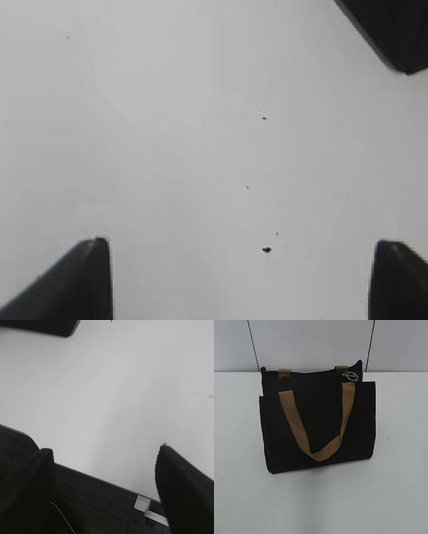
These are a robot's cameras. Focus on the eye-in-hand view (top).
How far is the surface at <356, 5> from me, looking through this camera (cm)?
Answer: 40.3 cm, roughly.
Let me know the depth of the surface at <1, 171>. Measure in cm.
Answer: Looks like 35.9 cm.
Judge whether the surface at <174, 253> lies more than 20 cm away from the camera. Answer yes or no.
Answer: Yes
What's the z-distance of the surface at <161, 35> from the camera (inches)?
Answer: Estimated at 16.0 in.
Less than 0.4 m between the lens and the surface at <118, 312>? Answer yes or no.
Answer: Yes
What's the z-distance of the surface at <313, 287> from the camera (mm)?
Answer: 331 mm or so.
